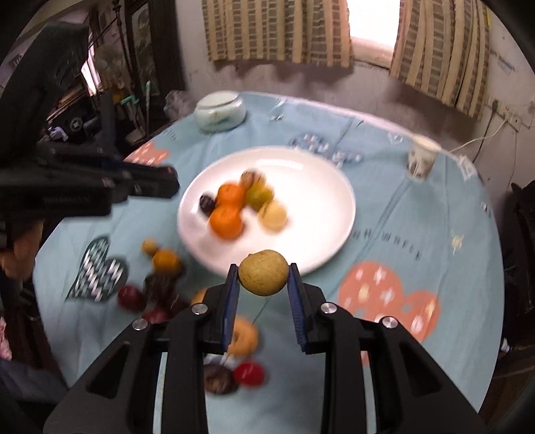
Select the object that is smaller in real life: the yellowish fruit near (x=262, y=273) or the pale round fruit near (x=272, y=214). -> yellowish fruit
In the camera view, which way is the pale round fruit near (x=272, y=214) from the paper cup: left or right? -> left
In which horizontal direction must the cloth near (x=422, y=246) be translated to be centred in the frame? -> left
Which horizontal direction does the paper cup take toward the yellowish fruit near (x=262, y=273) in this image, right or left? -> left
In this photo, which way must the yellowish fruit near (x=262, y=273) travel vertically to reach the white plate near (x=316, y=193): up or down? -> up
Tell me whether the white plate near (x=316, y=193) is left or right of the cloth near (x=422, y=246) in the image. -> left
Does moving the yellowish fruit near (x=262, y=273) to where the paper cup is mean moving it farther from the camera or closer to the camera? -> farther
